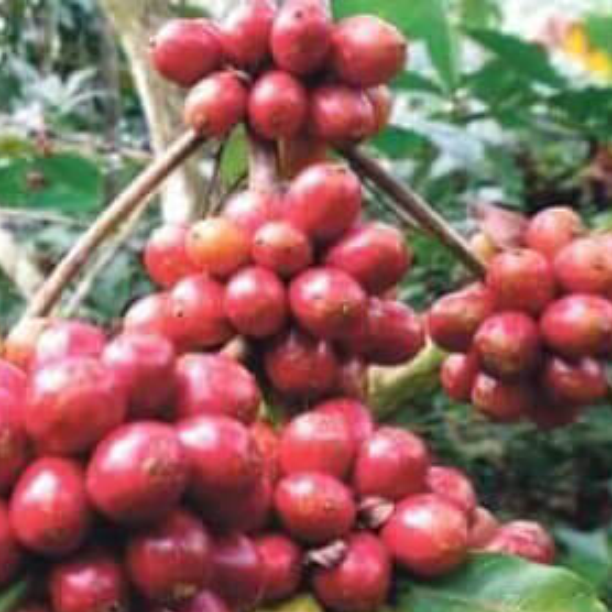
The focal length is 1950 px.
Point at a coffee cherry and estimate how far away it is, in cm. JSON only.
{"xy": [51, 507], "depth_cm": 28.6}
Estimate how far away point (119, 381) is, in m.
0.296
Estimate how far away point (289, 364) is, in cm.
34.6
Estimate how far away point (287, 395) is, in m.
0.349
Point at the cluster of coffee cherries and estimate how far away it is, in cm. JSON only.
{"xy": [287, 285], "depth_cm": 34.5}
